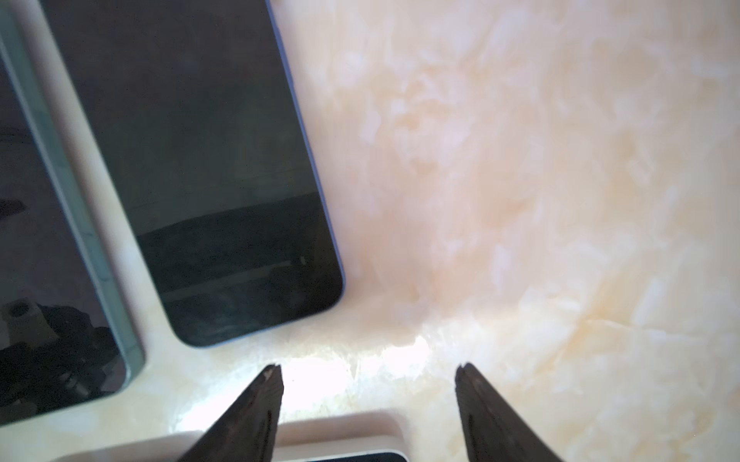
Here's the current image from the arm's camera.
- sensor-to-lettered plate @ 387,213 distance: not found
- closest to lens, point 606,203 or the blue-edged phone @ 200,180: the blue-edged phone @ 200,180
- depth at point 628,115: 12 centimetres
